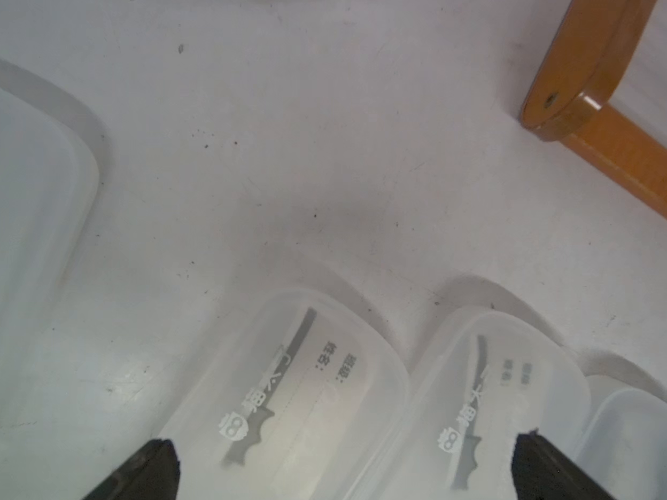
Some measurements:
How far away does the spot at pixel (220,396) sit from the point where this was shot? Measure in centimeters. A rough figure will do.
Roughly 15cm
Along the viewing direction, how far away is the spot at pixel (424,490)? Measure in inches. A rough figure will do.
Roughly 6in
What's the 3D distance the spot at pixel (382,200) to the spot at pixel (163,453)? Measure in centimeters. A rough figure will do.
Roughly 11cm
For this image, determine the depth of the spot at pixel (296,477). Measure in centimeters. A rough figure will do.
Roughly 15cm
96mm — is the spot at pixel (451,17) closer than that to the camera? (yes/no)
No
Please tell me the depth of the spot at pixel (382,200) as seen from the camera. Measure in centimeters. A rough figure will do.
Roughly 15cm
